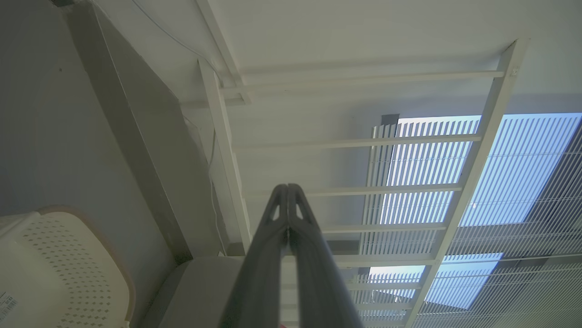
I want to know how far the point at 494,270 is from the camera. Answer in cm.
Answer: 116.7 cm.
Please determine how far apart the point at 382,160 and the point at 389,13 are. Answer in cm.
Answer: 51.6 cm or so.
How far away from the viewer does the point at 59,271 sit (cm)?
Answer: Close to 39.2 cm.
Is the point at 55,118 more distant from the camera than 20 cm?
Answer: yep
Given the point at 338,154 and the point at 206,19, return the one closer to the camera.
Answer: The point at 206,19, I think.
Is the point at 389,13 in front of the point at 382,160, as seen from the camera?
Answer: yep
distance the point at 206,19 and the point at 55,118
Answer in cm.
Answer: Approximately 37.4 cm.
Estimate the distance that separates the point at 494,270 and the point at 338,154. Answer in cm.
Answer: Somewhere around 113.9 cm.
